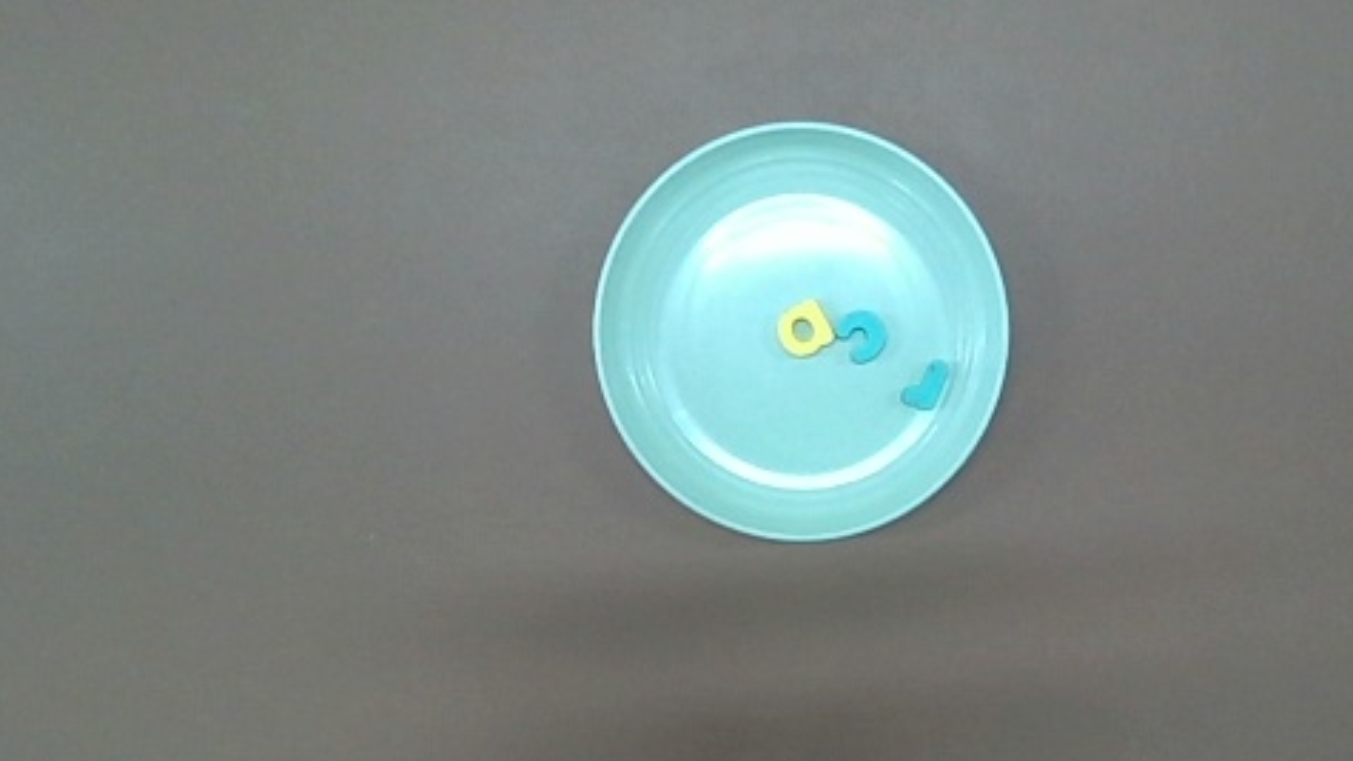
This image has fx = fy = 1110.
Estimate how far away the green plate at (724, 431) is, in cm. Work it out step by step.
Physical span ≈ 19.9 cm
Opposite edges: (800, 123), (800, 542)
Span in the image = 542 − 123 = 419 px
Depth = focal length × physical span ÷ span in the image = 1110 × 19.9 ÷ 419 = 52.7 cm
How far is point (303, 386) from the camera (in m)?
0.55
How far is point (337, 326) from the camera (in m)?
0.55
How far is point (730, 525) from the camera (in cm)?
54.5
